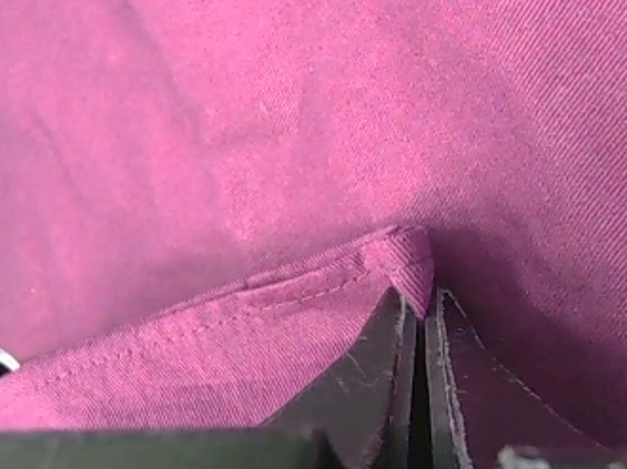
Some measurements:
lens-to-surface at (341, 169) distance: 162 millimetres
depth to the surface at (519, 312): 136 millimetres
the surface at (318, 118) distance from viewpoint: 163 millimetres
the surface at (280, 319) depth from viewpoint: 176 millimetres
